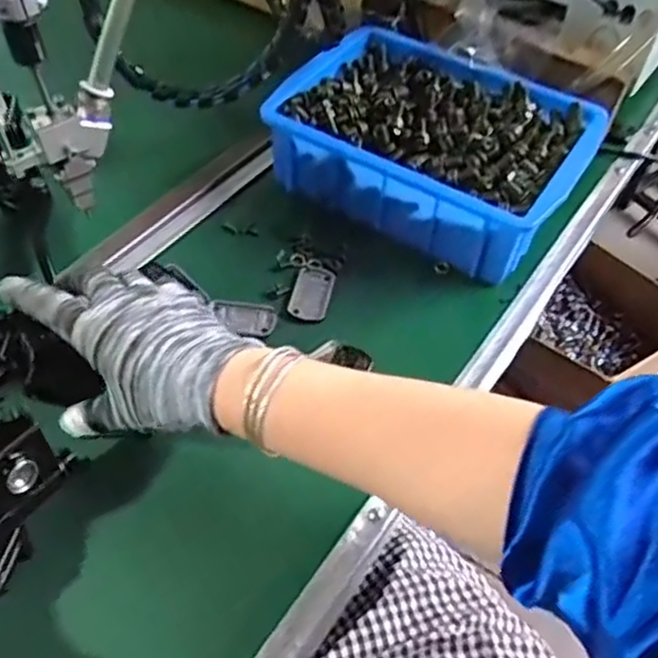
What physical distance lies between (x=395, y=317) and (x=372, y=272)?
4.6 cm

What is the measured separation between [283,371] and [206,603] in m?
0.140

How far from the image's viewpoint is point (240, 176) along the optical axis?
59.6 cm

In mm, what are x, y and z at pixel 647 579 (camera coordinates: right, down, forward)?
(117, 93, 260)

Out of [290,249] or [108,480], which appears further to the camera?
[290,249]

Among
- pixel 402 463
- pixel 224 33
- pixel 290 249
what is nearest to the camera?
pixel 402 463

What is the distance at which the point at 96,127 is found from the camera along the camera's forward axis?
1.358 feet

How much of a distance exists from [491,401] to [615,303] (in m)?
0.874

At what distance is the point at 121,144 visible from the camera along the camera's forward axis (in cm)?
64.7

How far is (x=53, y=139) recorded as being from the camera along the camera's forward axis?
1.345ft

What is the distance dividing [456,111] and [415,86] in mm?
57

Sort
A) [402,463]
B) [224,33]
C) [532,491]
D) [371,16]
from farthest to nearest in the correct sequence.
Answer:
1. [224,33]
2. [371,16]
3. [402,463]
4. [532,491]

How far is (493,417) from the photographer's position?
0.343m

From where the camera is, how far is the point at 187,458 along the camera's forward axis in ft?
1.429

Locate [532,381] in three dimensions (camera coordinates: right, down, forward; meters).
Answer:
(0.309, 0.080, 1.068)

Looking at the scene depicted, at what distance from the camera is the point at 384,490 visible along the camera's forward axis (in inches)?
14.02

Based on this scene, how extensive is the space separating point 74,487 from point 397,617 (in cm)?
28.7

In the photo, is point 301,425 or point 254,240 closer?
point 301,425

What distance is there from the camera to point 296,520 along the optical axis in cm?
41.4

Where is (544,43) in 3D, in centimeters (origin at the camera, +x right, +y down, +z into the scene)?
(20.3, -27.0, 66.0)

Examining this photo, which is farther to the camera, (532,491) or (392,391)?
(392,391)

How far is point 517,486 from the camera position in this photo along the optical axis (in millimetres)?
309

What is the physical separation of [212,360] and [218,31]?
55.9 cm
